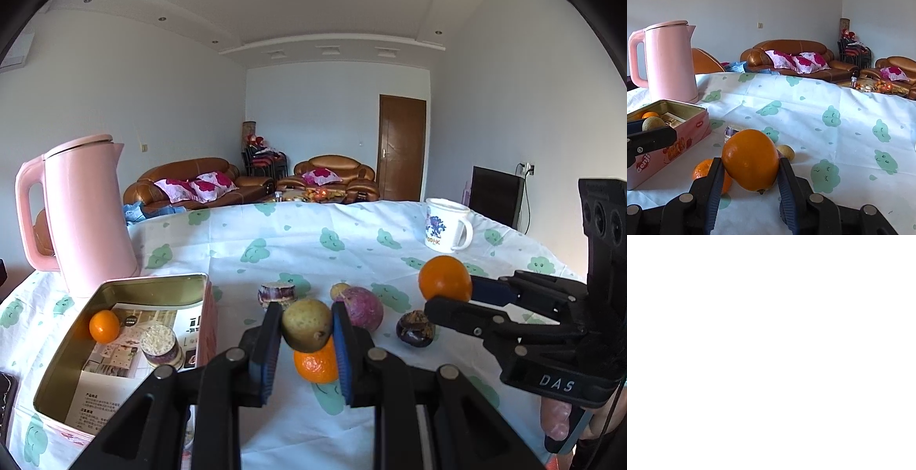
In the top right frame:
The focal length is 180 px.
Question: Could you estimate how far point x=877, y=51 is from the camera? Reply in plain English.
Answer: It's about 3.53m away.

Question: Of point x=852, y=34 and the tablecloth located at x=852, y=149, which is a longer way from the camera? Reply in plain English.
Answer: Point x=852, y=34 is more distant.

Question: Depth reading at point x=655, y=99? Reply in plain English.
Answer: Roughly 0.42m.

Question: Please identify which of point x=778, y=133 and point x=849, y=105 is nearest the camera. Reply in plain English.
Answer: Point x=778, y=133 is closer to the camera.

Question: What is the distance between the camera and point x=745, y=11? Reply in plain English.
Answer: 2.56m or so.

Question: Distance between point x=817, y=45 and point x=778, y=133 please
Reply in plain English.
Answer: I get 3.52m.

